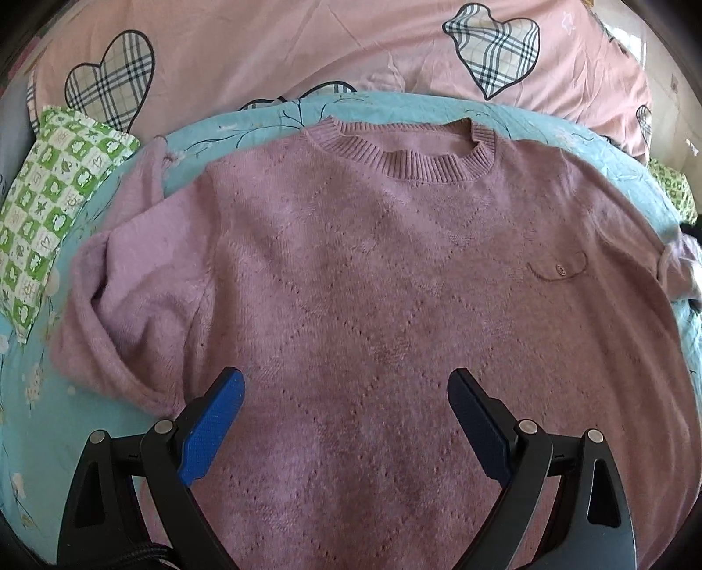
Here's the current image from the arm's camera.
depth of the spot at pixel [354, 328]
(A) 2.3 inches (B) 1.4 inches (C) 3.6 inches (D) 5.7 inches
(D) 5.7 inches
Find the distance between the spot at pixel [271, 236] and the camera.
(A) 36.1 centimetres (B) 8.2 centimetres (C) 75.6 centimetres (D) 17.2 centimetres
(D) 17.2 centimetres
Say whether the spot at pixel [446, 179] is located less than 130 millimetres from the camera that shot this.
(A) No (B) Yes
(A) No
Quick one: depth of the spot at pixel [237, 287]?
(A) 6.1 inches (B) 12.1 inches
(A) 6.1 inches
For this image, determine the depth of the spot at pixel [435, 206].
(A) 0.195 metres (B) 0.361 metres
(A) 0.195 metres
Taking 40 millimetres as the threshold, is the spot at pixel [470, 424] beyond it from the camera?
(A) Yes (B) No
(A) Yes
